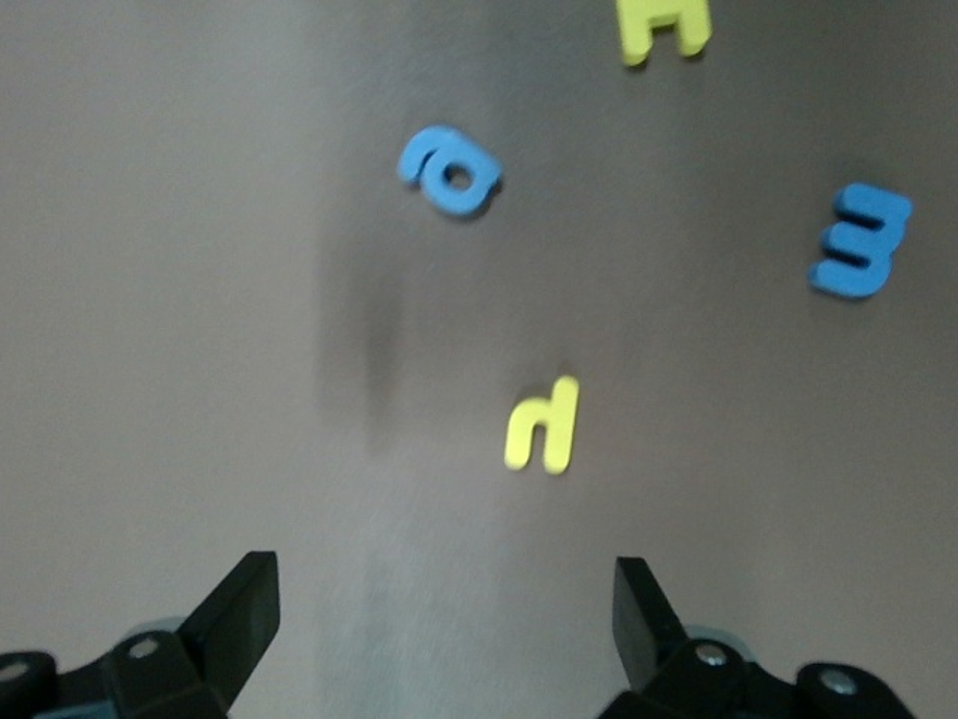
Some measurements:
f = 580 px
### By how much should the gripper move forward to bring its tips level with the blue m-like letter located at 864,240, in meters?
0.046 m

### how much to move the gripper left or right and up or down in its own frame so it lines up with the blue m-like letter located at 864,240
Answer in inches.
right 5.6 in, up 4.0 in

